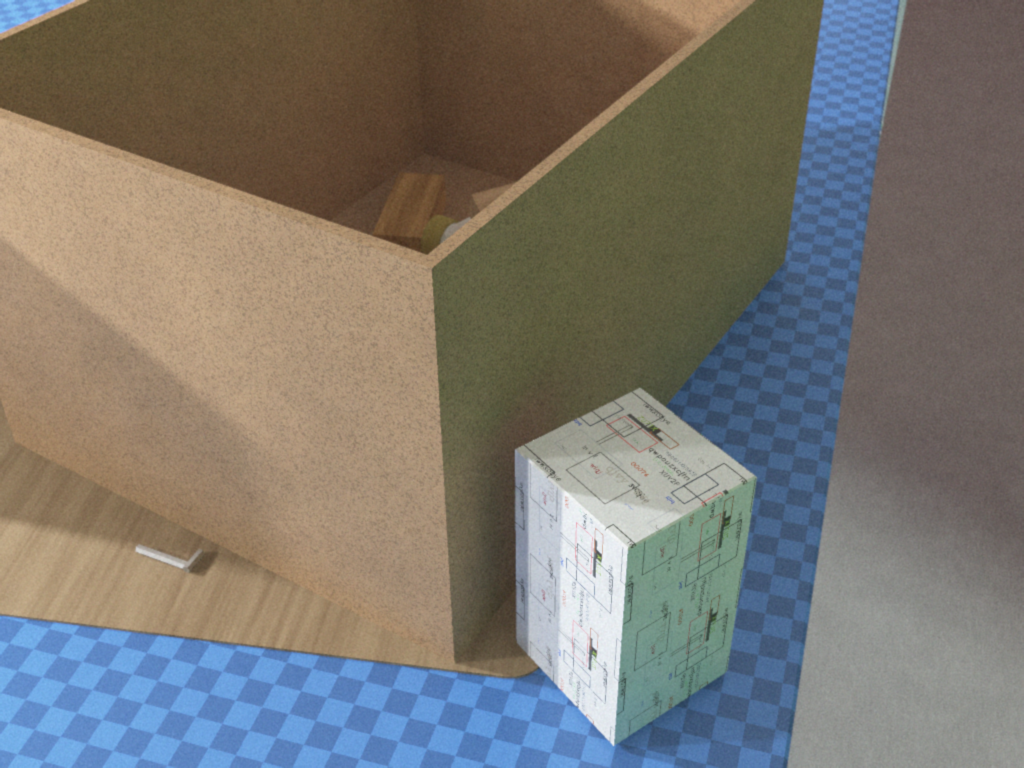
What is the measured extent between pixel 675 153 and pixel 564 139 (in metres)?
0.282

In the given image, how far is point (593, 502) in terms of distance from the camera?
1.616 ft

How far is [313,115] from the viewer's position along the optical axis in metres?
0.836

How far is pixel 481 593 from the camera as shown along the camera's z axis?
58.7 cm

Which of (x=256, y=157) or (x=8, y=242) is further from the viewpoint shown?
(x=256, y=157)

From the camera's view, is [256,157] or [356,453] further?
[256,157]

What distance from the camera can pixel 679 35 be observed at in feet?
2.603

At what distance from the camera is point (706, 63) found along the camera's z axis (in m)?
0.611

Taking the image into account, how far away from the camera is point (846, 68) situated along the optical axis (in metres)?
1.090

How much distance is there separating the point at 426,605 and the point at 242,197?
203 millimetres

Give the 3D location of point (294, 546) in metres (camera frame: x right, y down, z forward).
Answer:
(-0.105, 0.079, 0.607)

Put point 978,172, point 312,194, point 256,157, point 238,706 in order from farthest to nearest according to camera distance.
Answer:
point 978,172 → point 312,194 → point 256,157 → point 238,706

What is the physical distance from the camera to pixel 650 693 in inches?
21.46

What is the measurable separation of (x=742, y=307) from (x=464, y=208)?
222 millimetres

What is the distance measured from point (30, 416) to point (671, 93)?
383 mm

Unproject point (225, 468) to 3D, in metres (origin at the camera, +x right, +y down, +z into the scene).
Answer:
(-0.137, 0.041, 0.603)

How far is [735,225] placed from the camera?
2.404 feet
